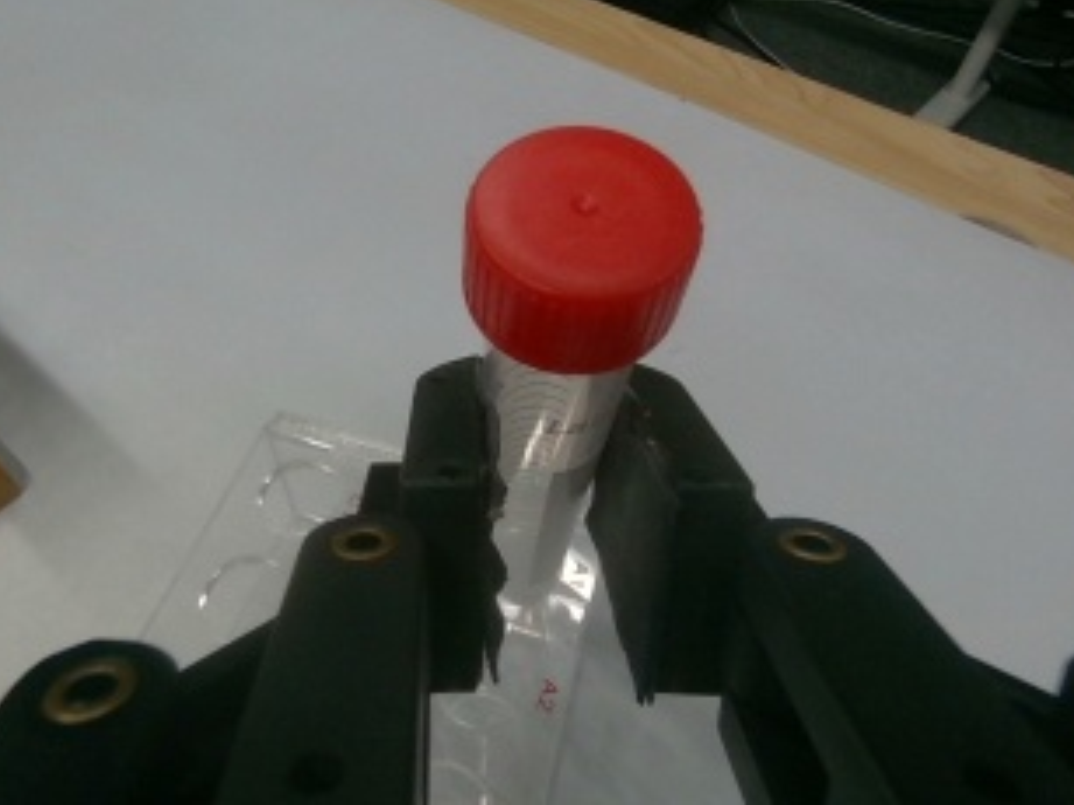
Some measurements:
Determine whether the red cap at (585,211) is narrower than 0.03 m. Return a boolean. true
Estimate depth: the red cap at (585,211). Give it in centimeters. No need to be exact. around 6 cm
